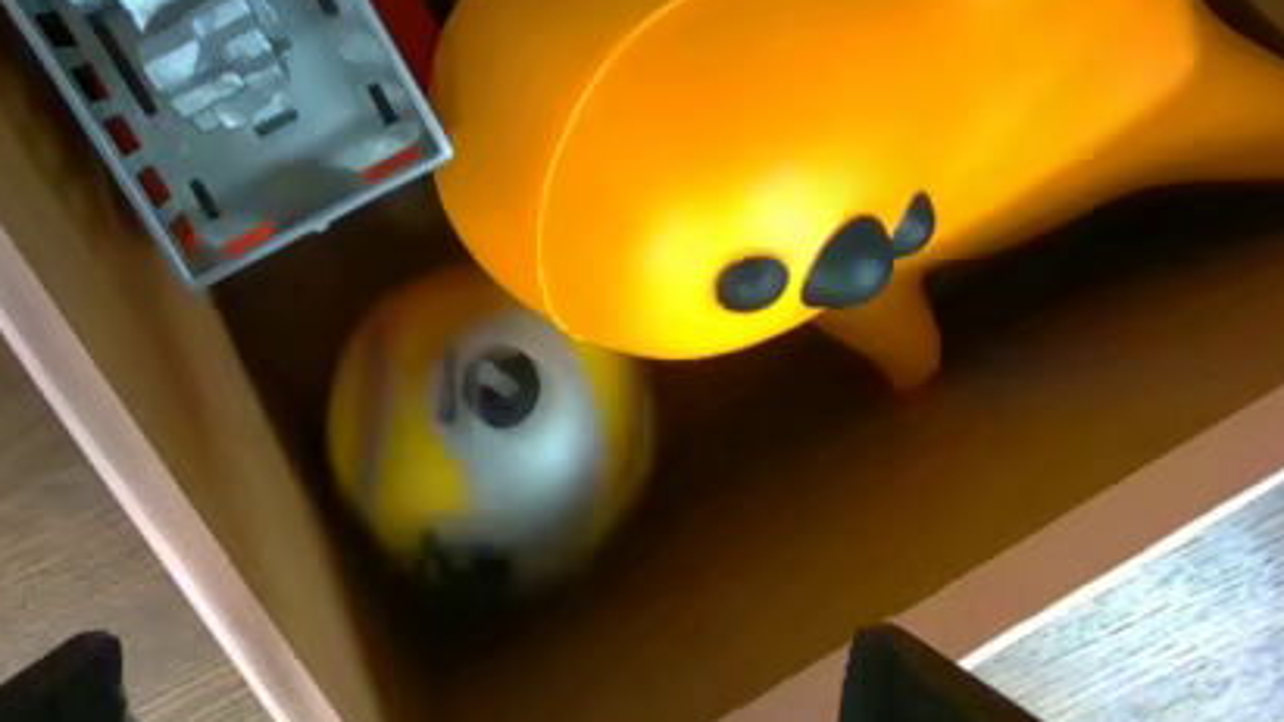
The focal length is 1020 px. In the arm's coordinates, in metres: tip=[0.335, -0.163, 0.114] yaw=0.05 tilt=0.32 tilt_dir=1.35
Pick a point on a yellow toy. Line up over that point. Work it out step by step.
Yellow toy: pixel (488, 426)
Going straight down, the gripper lands at: (453, 467)
Gap right in the picture ~ 0.005 m
Gap up in the picture ~ 0.007 m
Picture right, in the arm's axes = (cos(yaw), sin(yaw)) = (cos(0.05), sin(0.05)) = (0.999, 0.050)
Picture up, in the arm's axes = (-sin(yaw), cos(yaw)) = (-0.050, 0.999)
Move = gap right * picture right + gap up * picture up = 0.005 * (0.999, 0.050) + 0.007 * (-0.050, 0.999) = (0.005, 0.007) m
Target = tip + move = (0.335, -0.163) + (0.005, 0.007) = (0.340, -0.156) m
Length of the move = sqrt(0.005**2 + 0.007**2) = 0.009 m
Lined up to begin with (within 0.02 m)? 0.009 < 0.02, so yes
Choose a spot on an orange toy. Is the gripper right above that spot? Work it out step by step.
Orange toy: pixel (766, 120)
Going straight down, the gripper lands at: (453, 467)
Gap right in the picture ~ 0.036 m
Gap up in the picture ~ 0.053 m
Picture right, in the arm's axes = (cos(yaw), sin(yaw)) = (cos(0.05), sin(0.05)) = (0.999, 0.050)
Picture up, in the arm's axes = (-sin(yaw), cos(yaw)) = (-0.050, 0.999)
Move = gap right * picture right + gap up * picture up = 0.036 * (0.999, 0.050) + 0.053 * (-0.050, 0.999) = (0.033, 0.055) m
Target = tip + move = (0.335, -0.163) + (0.033, 0.055) = (0.368, -0.108) m
Length of the move = sqrt(0.033**2 + 0.055**2) = 0.064 m
Lined up (within 0.02 m)? 0.064 >= 0.02, so no
